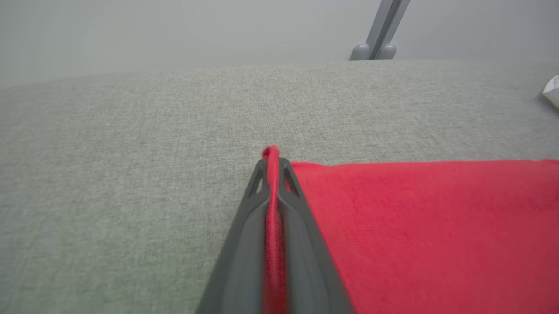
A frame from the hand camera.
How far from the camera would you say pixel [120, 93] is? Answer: 18.5 cm
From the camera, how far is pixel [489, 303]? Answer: 8.6 cm
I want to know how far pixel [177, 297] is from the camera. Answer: 8.7 cm
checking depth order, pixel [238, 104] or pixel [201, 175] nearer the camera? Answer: pixel [201, 175]
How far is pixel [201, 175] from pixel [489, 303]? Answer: 15.1 cm
